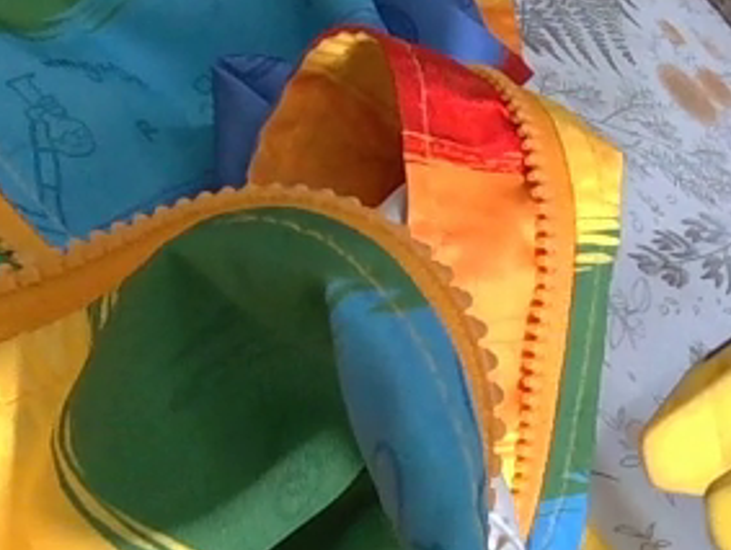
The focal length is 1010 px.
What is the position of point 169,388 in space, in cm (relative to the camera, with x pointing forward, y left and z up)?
(11.7, 2.2, -1.3)

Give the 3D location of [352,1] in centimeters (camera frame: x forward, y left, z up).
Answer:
(25.9, 0.3, 7.0)

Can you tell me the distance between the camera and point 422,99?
19.0 centimetres

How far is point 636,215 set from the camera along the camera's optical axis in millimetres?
393

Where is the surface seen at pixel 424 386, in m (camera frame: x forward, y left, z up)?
(0.086, -0.005, -0.010)

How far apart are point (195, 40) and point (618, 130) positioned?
217 mm

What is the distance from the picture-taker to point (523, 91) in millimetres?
205

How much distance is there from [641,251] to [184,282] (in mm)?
289

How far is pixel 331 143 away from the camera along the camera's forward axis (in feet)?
0.676

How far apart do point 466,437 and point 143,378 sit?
0.154 ft

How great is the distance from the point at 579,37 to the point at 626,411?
22.0cm

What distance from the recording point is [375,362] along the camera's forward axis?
3.49 inches

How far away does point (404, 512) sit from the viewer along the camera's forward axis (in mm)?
80

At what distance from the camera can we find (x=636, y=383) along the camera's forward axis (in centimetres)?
32.3

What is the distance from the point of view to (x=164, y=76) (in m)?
0.272

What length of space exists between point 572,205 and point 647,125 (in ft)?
0.899

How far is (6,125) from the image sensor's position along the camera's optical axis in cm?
23.1
